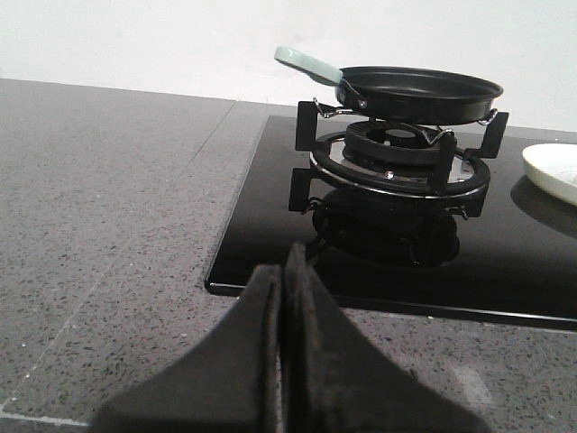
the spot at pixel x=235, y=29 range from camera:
0.668m
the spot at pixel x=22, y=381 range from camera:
0.185m
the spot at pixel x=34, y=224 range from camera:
0.305m
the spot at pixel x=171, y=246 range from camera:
0.291m
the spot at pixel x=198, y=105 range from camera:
0.657m
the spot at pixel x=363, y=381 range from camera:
0.067m
